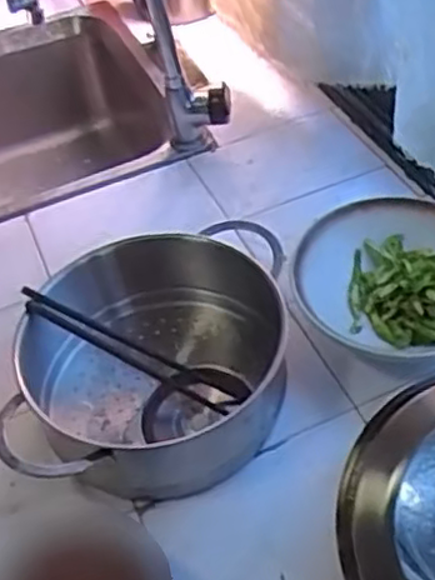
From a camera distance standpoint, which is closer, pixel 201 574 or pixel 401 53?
pixel 201 574

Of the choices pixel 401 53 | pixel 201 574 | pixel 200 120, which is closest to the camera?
pixel 201 574

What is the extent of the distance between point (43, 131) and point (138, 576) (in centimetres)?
99.0

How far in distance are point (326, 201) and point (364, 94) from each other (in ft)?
0.486

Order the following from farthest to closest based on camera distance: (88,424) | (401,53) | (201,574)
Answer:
(401,53) → (88,424) → (201,574)

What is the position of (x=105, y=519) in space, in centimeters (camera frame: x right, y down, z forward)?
(-9.1, 18.5, 66.6)

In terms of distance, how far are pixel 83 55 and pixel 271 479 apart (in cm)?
87.6

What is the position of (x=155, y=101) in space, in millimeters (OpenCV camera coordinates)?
(-109, -331, 1368)

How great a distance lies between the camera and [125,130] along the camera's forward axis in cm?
139.7

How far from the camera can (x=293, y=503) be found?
70.4 centimetres

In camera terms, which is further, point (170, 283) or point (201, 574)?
point (170, 283)

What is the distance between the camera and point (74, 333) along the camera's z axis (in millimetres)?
775

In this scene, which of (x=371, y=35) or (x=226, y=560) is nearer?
(x=226, y=560)

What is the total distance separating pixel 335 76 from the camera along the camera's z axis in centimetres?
101.1

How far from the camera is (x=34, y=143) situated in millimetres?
1408

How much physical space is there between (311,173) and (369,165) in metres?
0.074

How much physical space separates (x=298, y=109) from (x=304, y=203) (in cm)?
20.2

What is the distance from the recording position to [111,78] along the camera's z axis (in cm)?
134.9

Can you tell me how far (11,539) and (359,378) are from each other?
1.160 ft

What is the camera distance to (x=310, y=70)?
103.8 cm

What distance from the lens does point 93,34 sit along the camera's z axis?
130.6 centimetres

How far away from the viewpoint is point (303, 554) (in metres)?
0.675

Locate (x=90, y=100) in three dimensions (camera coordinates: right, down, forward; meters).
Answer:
(-0.225, -0.336, 1.383)
